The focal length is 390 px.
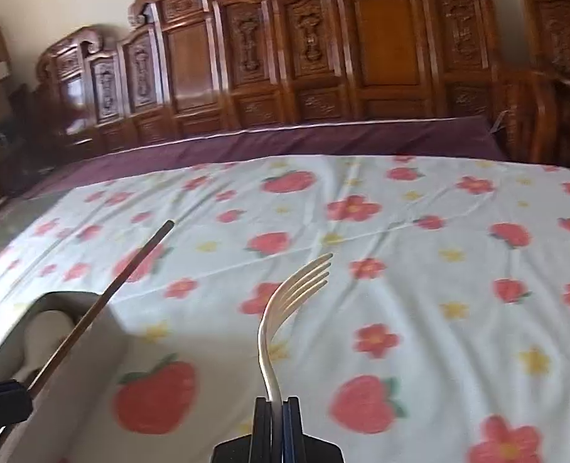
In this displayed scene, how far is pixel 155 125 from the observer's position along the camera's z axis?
149.9cm

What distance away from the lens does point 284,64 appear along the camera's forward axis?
4.060 feet

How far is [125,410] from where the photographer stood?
0.908 ft

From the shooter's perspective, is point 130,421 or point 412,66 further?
point 412,66

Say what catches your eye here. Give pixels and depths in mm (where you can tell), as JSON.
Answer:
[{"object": "carved wooden sofa", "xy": [341, 49], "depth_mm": 1157}, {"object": "chopstick", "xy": [103, 301]}]

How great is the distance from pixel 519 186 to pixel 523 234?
0.135 metres

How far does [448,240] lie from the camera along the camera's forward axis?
39.4 centimetres

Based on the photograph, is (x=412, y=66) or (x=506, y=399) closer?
(x=506, y=399)

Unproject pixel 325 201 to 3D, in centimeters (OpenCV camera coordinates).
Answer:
(5.3, -4.0, 51.3)

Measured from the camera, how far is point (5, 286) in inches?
20.92

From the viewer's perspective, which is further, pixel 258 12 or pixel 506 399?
pixel 258 12

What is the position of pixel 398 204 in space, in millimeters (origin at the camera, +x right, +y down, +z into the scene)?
(142, -37, 474)

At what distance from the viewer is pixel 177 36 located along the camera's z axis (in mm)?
1333

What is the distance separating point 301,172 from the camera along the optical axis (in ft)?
2.004

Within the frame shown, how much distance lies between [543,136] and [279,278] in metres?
0.543

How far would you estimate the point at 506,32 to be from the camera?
0.962 meters

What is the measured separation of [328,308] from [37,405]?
0.259 m

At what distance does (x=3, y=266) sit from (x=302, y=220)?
57.7 cm
